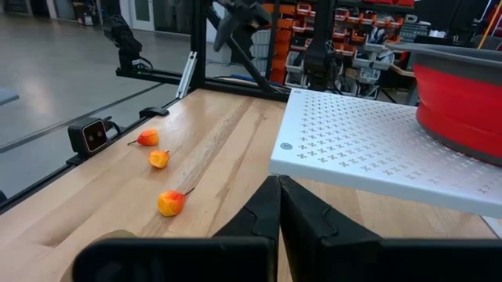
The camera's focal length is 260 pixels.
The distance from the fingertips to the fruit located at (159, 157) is 317 mm.
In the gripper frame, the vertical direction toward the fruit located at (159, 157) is down.
